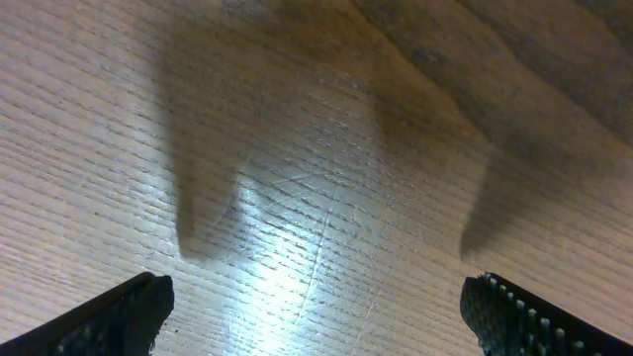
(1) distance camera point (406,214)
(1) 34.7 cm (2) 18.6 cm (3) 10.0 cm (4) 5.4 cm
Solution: 3
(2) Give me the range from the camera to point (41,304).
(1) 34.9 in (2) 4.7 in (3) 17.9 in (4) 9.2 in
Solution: 2
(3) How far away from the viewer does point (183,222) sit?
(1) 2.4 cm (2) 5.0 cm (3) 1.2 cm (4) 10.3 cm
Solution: 4
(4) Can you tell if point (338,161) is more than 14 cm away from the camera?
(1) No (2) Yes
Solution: 1
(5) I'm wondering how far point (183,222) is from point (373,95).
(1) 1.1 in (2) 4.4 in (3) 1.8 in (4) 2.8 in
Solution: 4
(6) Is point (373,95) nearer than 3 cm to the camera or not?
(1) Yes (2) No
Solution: 2
